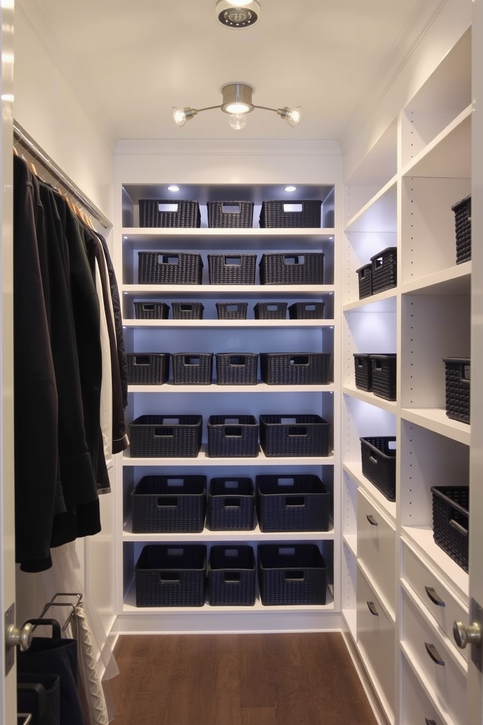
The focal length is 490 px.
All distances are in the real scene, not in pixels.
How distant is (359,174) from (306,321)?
0.74m

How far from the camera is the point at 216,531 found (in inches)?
97.7

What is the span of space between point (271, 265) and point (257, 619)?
5.91 feet

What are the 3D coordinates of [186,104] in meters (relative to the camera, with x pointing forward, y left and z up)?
(2.08, 0.23, 1.09)

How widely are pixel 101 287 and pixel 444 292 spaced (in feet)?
3.72

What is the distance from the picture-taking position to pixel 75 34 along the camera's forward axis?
1.59m

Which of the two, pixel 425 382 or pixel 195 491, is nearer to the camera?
pixel 425 382

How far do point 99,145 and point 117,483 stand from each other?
1598mm

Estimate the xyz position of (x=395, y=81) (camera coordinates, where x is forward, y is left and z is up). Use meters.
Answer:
(1.73, -0.54, 0.99)

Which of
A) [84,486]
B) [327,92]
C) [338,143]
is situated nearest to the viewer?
[84,486]

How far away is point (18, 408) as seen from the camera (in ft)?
3.25

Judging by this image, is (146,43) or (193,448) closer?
(146,43)

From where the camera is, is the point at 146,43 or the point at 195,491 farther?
the point at 195,491

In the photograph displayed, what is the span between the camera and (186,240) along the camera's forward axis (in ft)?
8.59

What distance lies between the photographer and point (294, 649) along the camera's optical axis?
92.4 inches

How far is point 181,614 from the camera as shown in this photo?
2.47m

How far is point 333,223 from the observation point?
2.55 m

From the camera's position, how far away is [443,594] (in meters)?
1.33

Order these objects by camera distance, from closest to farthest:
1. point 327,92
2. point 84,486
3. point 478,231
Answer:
point 478,231
point 84,486
point 327,92

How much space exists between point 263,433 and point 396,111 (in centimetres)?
162

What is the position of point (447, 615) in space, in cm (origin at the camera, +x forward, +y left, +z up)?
(131, -55, -67)

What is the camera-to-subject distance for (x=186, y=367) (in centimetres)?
251

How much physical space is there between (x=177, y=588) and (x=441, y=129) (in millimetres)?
2315
